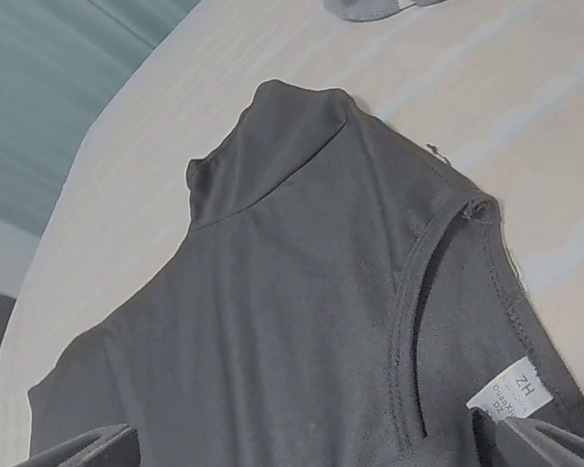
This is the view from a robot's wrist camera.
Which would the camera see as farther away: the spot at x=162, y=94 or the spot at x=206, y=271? the spot at x=162, y=94
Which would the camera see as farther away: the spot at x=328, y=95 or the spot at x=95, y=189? the spot at x=95, y=189
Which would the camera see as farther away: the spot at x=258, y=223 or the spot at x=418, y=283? the spot at x=258, y=223
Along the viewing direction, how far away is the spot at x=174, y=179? 47.8 cm
